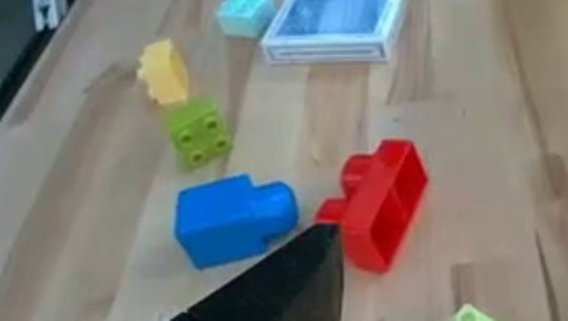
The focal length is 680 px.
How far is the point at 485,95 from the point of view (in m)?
0.408

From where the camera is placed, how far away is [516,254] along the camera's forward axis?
31.9cm

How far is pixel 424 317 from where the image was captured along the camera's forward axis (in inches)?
12.32

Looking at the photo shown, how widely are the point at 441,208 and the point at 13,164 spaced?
29.8cm

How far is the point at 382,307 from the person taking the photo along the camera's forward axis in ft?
1.065

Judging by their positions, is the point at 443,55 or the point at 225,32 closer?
the point at 443,55

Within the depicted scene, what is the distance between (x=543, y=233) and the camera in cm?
32.3

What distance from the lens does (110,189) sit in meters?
0.452

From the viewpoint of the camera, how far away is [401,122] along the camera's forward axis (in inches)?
16.25

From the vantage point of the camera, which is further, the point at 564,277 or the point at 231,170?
the point at 231,170

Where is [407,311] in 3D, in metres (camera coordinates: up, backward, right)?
(-0.071, -0.319, 0.059)

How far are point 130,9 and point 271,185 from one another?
0.315m

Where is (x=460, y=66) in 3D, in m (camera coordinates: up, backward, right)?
(0.062, -0.436, 0.116)

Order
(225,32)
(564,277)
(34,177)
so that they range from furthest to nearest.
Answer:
(225,32), (34,177), (564,277)

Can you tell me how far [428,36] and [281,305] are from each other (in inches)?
16.42

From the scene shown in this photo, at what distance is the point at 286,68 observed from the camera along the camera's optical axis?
0.492 meters

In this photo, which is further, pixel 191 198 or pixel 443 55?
pixel 443 55

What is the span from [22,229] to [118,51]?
181 mm

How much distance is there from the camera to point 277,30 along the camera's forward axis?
1.645ft

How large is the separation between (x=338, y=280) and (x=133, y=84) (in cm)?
45.2

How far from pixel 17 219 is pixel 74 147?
0.062m

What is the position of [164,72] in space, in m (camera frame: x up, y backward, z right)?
(0.060, -0.486, -0.077)

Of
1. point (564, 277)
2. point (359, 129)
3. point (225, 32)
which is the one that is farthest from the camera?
point (225, 32)
